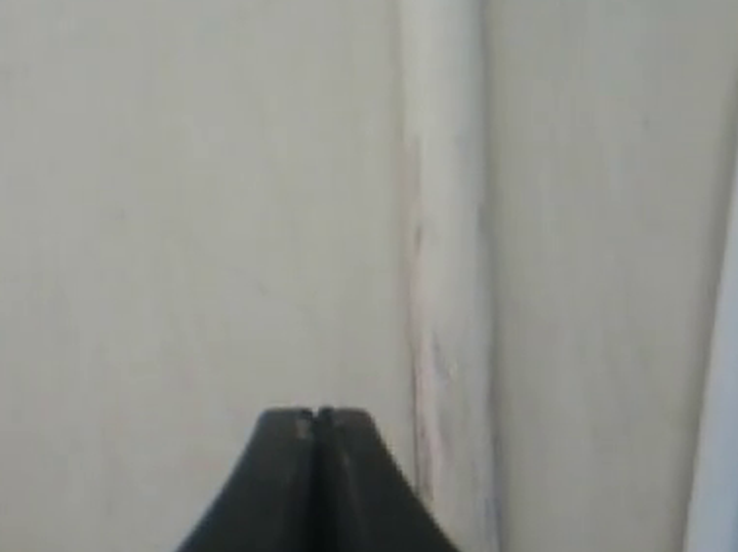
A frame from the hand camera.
Q: In three-dimensional space, how far apart are pixel (537, 272) and pixel (352, 250)? [centimeters] Leave out the unit.
A: 3.4
Q: Say the depth of pixel (416, 283). [centimeters] Leave out the unit.
A: 17.8
Q: Where along the depth axis is pixel (352, 250), counting from the camera? [centimeters] Leave out the unit.
A: 18.0
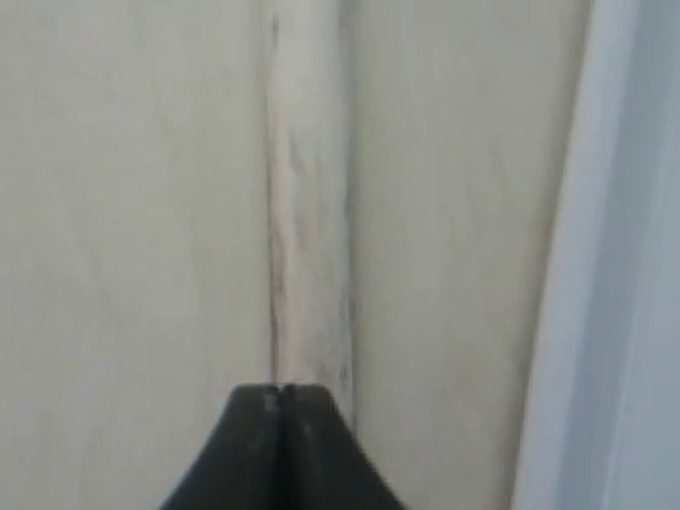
Q: In three-dimensional space, how far apart are pixel (2, 279) and pixel (531, 143)? [centimeters] Leave out the unit.
A: 9.9
Q: Say the depth of pixel (2, 279). [centimeters] Leave out the unit.
A: 15.3
Q: Where along the depth axis is pixel (531, 143), counting from the camera? [centimeters] Leave out the unit.
A: 15.0
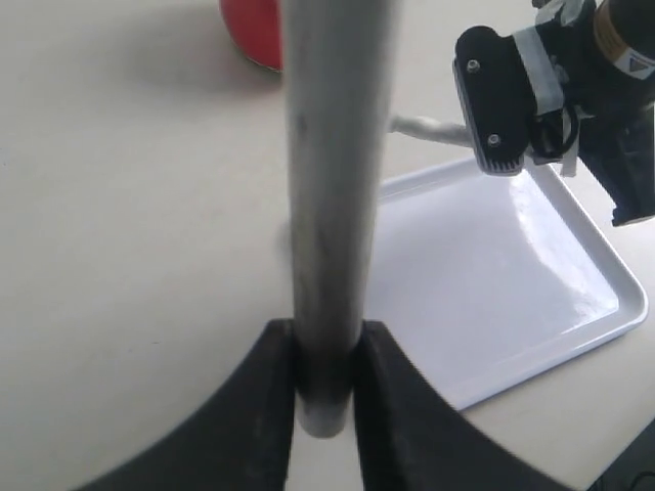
Q: In three-dimensional space, how far apart are pixel (93, 115) and pixel (280, 240)? [centimeters] Leave out the unit.
A: 21.0
Q: Say the depth of pixel (93, 115). [centimeters] Leave out the unit.
A: 45.9
Q: Where along the depth axis is pixel (284, 303), counting from the camera? [centimeters] Leave out the unit.
A: 39.1
